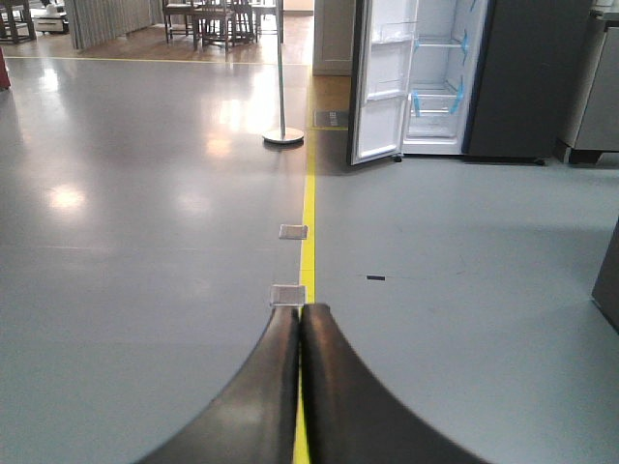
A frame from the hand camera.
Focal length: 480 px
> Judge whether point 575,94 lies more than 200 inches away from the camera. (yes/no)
No
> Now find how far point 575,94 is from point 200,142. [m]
Straight line: 2.195 meters.
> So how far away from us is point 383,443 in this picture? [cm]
Maybe 6.3 centimeters.
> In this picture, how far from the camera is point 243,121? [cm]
Depth: 347.2 centimeters.
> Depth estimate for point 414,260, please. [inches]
Close to 71.2 inches.
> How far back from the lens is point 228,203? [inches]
I'd say 88.6 inches.
